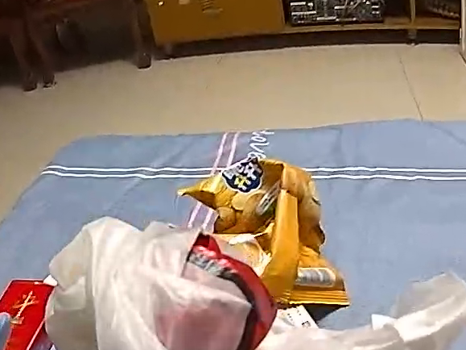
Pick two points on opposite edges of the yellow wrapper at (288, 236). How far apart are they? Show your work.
Physical span ~ 13.1 cm
Opposite edges: (231, 167), (344, 304)
Span in the image = sqrt((344 - 231)**2 + (304 - 167)**2) = 178 px
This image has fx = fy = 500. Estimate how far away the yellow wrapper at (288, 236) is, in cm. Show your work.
Distance = focal length * physical span / span in the image = 500 * 13.1 / 178 = 36.8 cm
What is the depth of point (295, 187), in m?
0.349
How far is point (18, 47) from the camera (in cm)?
236.0
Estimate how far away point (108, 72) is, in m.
2.366
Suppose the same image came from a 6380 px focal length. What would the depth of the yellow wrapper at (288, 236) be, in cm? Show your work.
Distance = focal length * physical span / span in the image = 6380 * 13.1 / 178 = 469.5 cm
